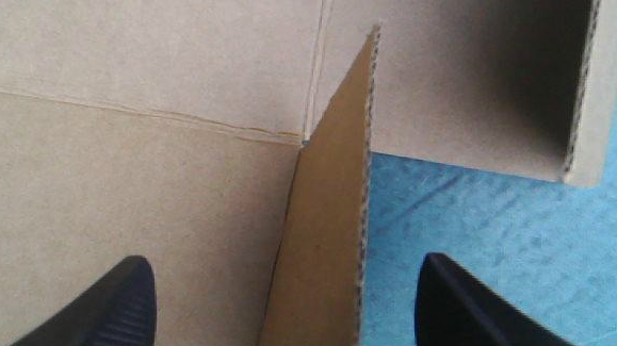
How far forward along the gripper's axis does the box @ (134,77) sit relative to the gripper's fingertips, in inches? Estimated 4.2in.
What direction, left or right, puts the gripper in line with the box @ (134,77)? I'd say left.
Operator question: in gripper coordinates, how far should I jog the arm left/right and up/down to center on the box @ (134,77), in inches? Shift 2.3in left and 1.1in up.
